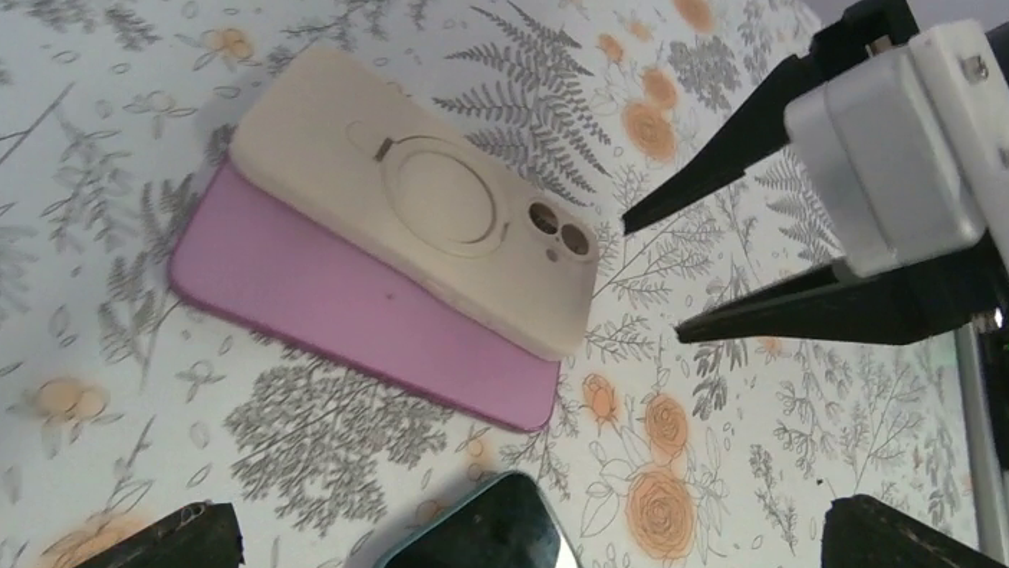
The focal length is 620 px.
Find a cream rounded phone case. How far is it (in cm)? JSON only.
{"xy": [341, 145], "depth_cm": 22.7}
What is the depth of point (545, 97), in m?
0.33
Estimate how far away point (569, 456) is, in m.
0.26
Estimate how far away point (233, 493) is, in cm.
18.6
